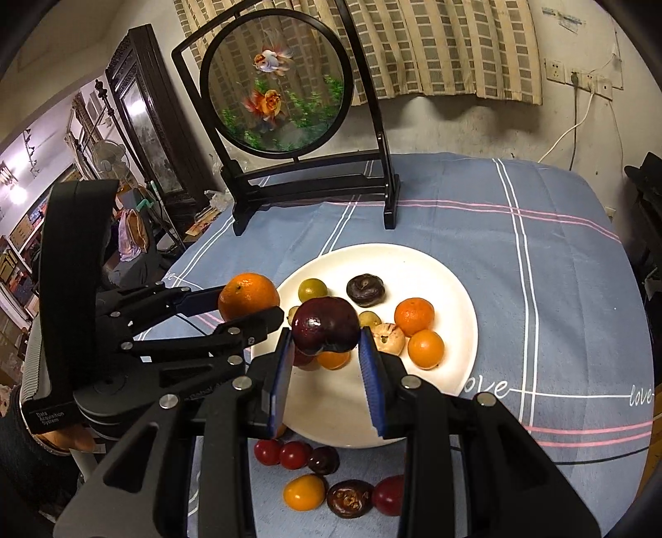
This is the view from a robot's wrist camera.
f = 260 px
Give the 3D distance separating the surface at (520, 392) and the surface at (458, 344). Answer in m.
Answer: approx. 0.091m
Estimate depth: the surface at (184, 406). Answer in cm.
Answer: approx. 6.2cm
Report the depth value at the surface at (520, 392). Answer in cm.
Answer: approx. 17.7cm
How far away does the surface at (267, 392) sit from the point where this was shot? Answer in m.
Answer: approx. 0.071m
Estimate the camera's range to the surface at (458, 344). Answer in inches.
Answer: approx. 9.0in
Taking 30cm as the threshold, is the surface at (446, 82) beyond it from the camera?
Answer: yes
